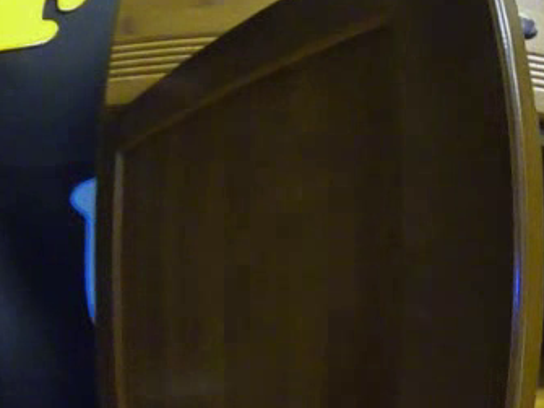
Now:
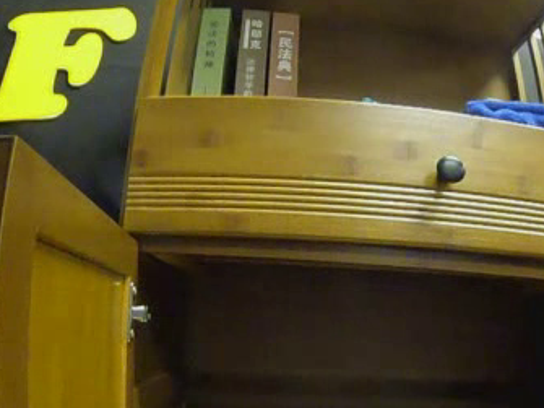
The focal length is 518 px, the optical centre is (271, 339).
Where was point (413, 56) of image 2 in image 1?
out of view
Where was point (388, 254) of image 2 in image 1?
hidden
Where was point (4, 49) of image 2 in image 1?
out of view
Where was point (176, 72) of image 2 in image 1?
out of view
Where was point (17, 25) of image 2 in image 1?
out of view
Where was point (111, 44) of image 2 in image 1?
out of view
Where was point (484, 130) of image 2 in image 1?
out of view
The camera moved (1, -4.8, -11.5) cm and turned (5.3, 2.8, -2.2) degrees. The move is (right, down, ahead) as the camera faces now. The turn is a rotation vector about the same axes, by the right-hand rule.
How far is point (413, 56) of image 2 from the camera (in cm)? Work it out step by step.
Match in image 1: out of view, so can't triangulate
Depth by eye ≈ 80.5 cm
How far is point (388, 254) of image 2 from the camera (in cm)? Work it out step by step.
Match in image 1: hidden, so can't triangulate
Depth by eye ≈ 44.6 cm
